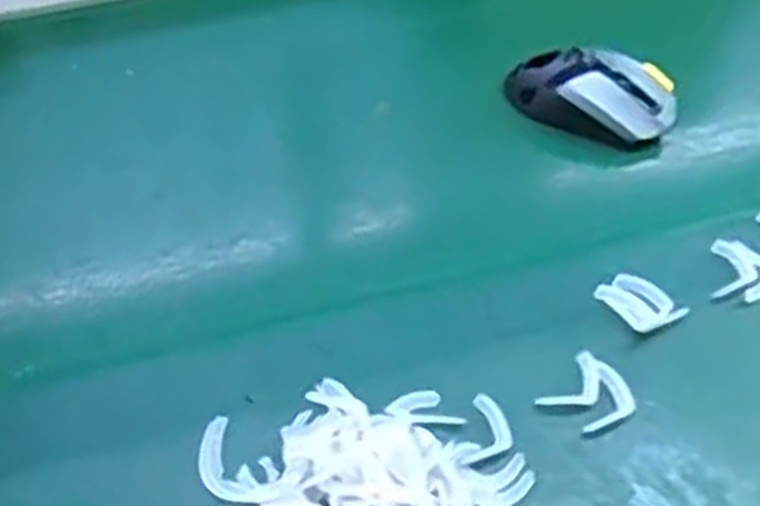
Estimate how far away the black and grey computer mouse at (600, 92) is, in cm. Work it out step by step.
Endpoints: (512, 69), (676, 122)
Real span: about 12.4 cm
Apparent span = sqrt((676 - 512)^2 + (122 - 69)^2) = 172 px
Focal length: about 930 px
Depth = focal length * real span / apparent span = 930 * 12.4 / 172 = 67.0 cm
